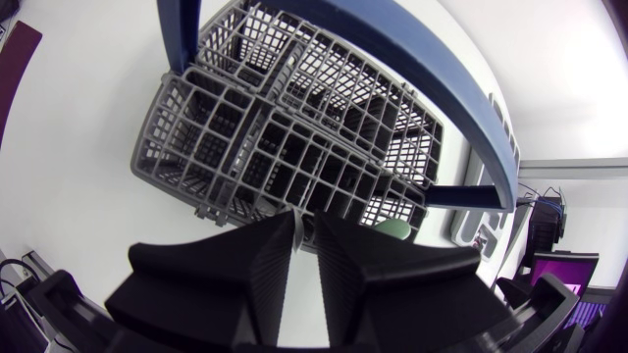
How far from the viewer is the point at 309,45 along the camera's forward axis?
14.2cm

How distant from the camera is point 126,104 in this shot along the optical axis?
190mm

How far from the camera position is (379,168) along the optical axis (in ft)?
0.502

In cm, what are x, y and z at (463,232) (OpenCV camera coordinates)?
(34.9, 16.0, 37.9)

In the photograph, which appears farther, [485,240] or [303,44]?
[485,240]

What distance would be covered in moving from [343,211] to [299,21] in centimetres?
14.0

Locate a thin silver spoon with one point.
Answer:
[295, 227]

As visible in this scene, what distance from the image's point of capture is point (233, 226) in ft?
0.759

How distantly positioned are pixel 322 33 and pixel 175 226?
238mm

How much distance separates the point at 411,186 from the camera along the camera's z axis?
16.3cm

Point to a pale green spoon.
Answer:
(392, 230)

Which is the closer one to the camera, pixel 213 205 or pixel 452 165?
pixel 213 205

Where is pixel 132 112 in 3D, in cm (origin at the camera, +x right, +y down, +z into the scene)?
(-19.6, -5.4, 19.4)

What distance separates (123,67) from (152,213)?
0.596ft

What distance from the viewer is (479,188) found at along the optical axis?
4.43 inches

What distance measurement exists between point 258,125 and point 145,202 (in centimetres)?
17.8

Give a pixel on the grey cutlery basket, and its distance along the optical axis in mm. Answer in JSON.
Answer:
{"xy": [246, 147], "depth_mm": 127}

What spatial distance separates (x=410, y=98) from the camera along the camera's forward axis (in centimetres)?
17.2

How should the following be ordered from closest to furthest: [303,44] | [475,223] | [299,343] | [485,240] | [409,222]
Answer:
[303,44] → [409,222] → [299,343] → [475,223] → [485,240]

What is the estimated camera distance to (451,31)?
41.9 centimetres
